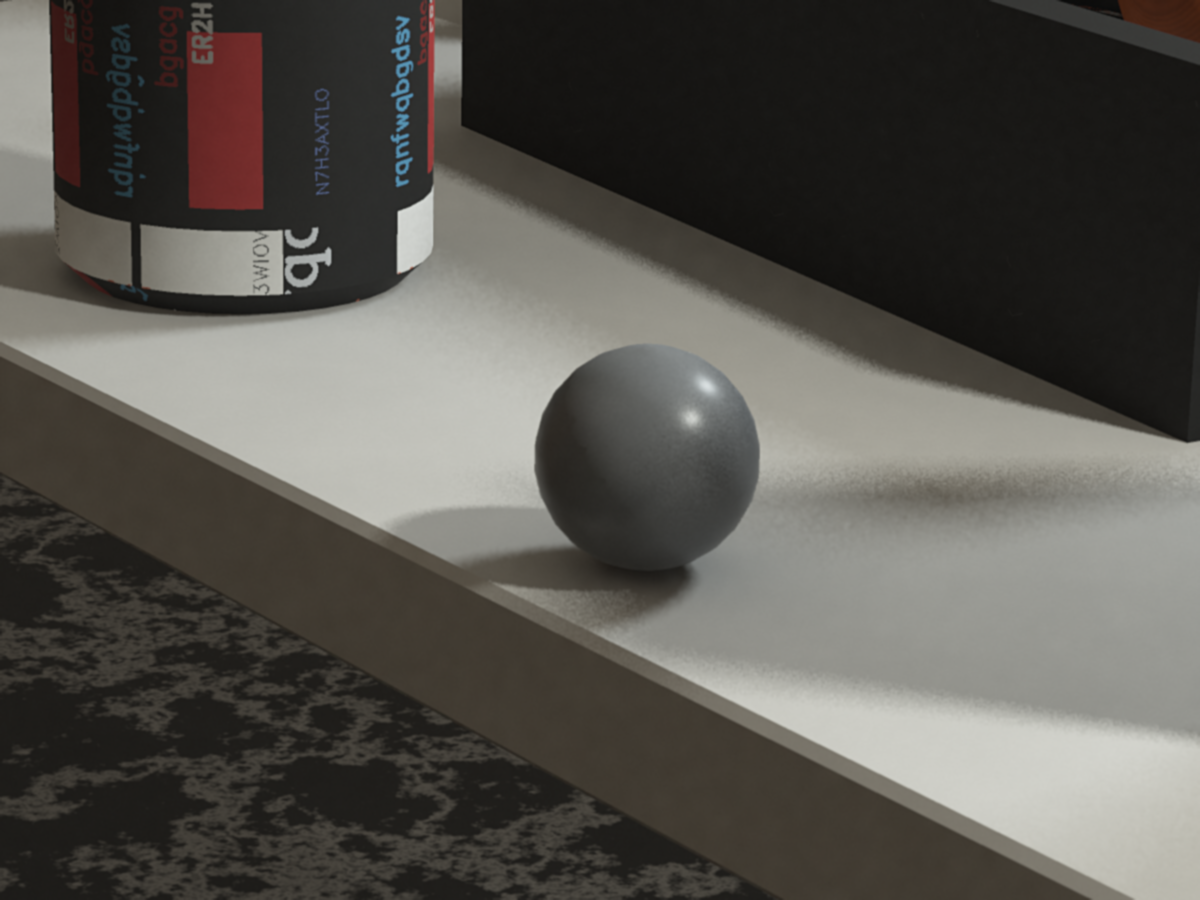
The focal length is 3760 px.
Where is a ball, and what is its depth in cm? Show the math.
Pixel: (647, 457)
Endpoints: (647, 344), (647, 570)
Size in pixels = 570 - 344 = 226 px
Real size ≈ 3.9 cm
Depth = focal length · real size / size in pixels = 3760 · 3.9 / 226 = 64.9 cm
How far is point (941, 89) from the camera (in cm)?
79.5
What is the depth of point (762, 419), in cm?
74.9
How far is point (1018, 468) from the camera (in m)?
0.723
